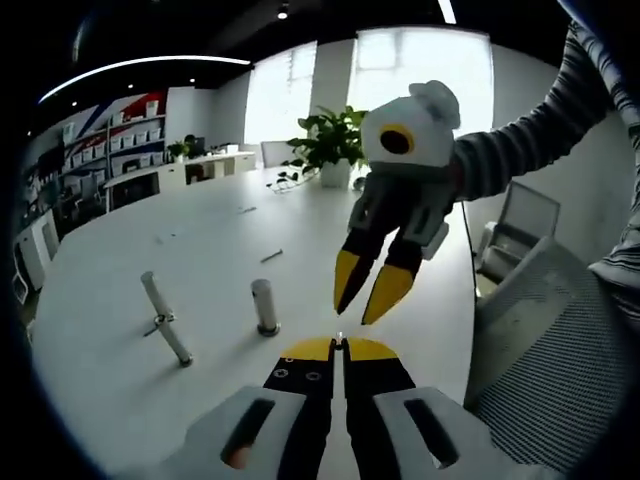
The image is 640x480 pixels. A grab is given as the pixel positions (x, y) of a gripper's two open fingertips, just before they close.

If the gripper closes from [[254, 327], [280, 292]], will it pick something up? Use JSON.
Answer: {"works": true}

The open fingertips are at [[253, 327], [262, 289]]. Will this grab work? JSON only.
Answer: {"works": true}

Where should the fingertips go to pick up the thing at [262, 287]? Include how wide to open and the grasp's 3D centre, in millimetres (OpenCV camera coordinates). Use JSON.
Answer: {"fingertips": [[247, 318], [280, 297]], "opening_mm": 47, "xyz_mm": [-71, 65, 204]}

